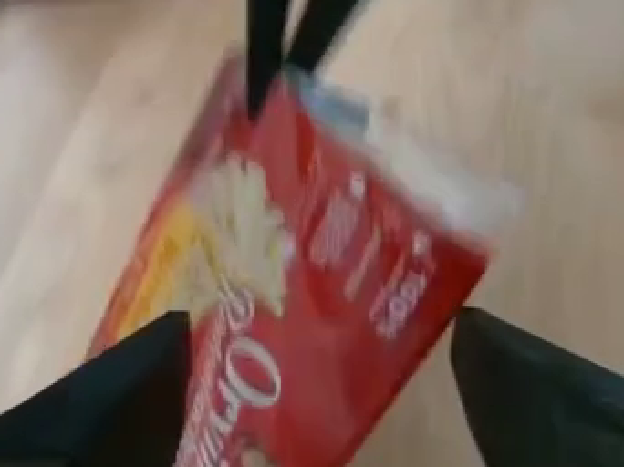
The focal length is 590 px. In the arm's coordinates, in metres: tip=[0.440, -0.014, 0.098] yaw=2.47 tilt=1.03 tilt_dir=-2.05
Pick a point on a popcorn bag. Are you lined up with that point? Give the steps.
Popcorn bag: pixel (312, 247)
Spot straight below the gripper: (338, 368)
Gap right in the picture: about -0.001 m
Gap up in the picture: about 0.021 m
Picture right, in the arm's axes = (cos(yaw), sin(yaw)) = (cos(2.47), sin(2.47)) = (-0.783, 0.622)
Picture up, in the arm's axes = (-sin(yaw), cos(yaw)) = (-0.622, -0.783)
Move = gap right * picture right + gap up * picture up = -0.001 * (-0.783, 0.622) + 0.021 * (-0.622, -0.783) = (-0.012, -0.017) m
Target = tip + move = (0.440, -0.014) + (-0.012, -0.017) = (0.428, -0.031) m
Distance to move = sqrt((-0.012)^2 + (-0.017)^2) = 0.021 m
Lined up (within 0.02 m)? 0.021 >= 0.02, so no
